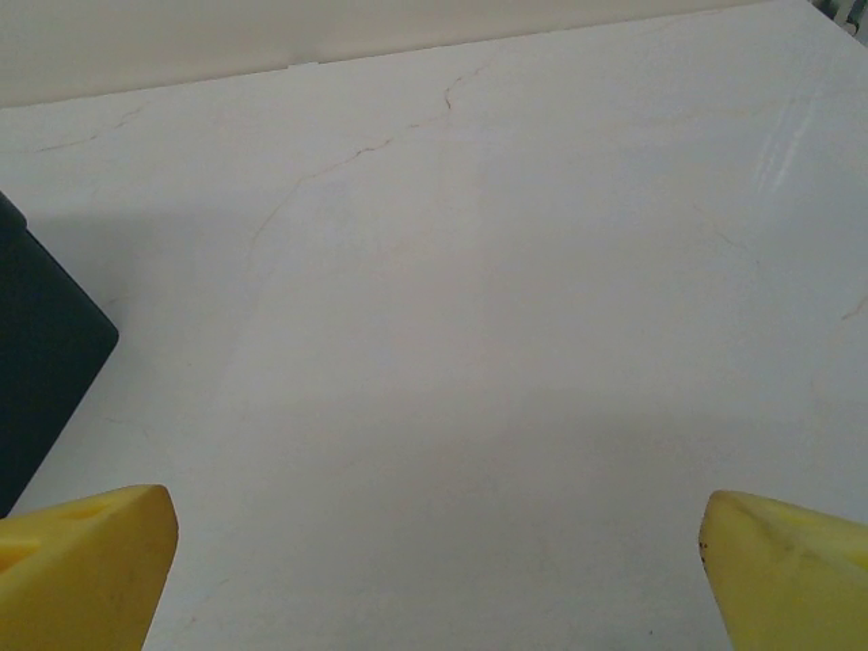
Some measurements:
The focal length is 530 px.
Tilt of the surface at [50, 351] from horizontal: 89°
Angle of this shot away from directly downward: 39°
